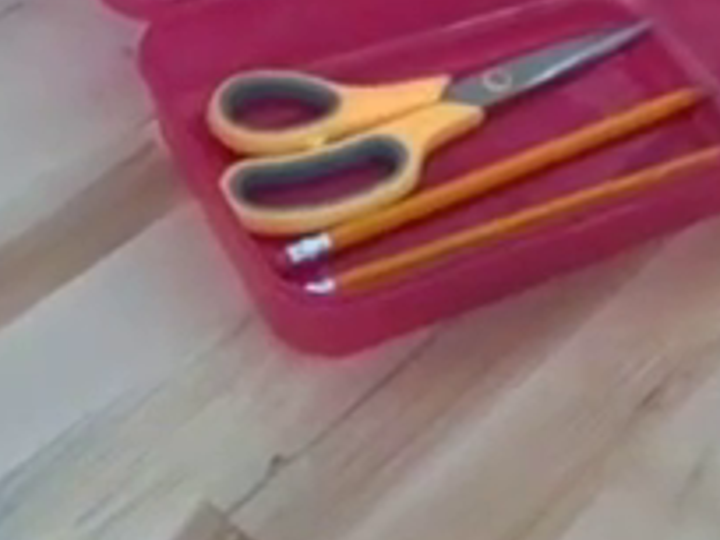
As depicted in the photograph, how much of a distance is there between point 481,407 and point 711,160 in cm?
12.0

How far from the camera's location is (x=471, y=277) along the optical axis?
372mm

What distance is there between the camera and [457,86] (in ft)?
1.481

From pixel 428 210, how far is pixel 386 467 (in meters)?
0.103

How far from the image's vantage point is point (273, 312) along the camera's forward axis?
370 mm

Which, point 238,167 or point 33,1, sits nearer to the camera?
point 238,167

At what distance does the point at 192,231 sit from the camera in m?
0.412

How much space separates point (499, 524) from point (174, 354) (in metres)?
0.119

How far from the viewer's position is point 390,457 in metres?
0.356

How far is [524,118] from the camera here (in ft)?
1.470

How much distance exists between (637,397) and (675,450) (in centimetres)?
2.3

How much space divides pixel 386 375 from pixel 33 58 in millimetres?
194

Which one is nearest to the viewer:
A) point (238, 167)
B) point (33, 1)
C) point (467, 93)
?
point (238, 167)

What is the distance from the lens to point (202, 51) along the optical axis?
446 millimetres

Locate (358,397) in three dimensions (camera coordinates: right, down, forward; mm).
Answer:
(0, 41, 370)

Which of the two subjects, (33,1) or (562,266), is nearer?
(562,266)

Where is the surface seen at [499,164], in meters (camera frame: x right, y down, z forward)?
(0.052, -0.038, 0.423)

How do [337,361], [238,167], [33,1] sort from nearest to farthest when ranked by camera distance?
[337,361], [238,167], [33,1]

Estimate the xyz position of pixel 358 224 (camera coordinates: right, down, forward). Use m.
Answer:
(0.001, -0.015, 0.404)

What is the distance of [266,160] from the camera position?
1.371 ft

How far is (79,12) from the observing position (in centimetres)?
48.1

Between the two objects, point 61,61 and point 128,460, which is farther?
point 61,61
